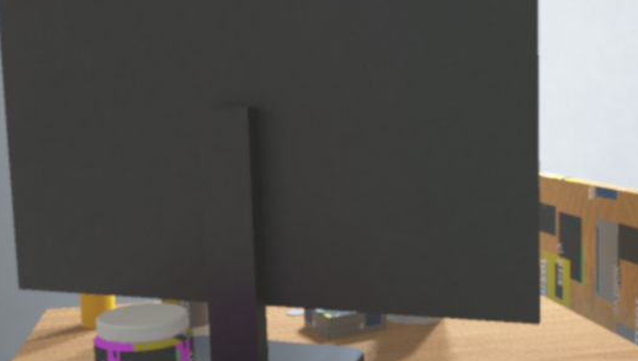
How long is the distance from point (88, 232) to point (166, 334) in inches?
10.15

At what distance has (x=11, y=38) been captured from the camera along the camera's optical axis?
888 millimetres

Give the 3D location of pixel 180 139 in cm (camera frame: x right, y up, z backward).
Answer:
(-14.6, 4.3, -82.6)

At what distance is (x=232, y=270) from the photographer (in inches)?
31.16

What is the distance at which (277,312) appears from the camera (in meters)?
1.072

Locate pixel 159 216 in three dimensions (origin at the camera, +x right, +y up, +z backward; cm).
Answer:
(-17.2, -3.9, -84.5)

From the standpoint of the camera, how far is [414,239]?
2.465 ft

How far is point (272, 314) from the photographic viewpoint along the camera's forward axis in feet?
3.478

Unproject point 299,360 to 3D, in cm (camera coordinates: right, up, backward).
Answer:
(-2.0, -19.1, -83.8)

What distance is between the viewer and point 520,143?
709 millimetres

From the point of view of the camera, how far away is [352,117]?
75.9cm

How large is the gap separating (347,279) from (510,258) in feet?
0.516

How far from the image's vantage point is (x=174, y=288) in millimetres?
848

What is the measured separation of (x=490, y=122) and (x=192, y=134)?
305 millimetres

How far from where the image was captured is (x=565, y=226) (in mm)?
1135
